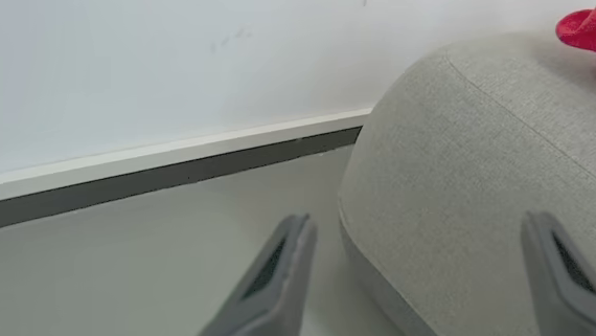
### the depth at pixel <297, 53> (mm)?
Somewhere near 690 millimetres.

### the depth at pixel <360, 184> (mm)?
Somewhere near 527 millimetres.

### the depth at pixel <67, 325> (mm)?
Somewhere near 536 millimetres.

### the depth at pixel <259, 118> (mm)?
Somewhere near 730 millimetres.

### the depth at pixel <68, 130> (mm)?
Somewhere near 582 millimetres.

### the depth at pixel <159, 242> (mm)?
Somewhere near 645 millimetres.

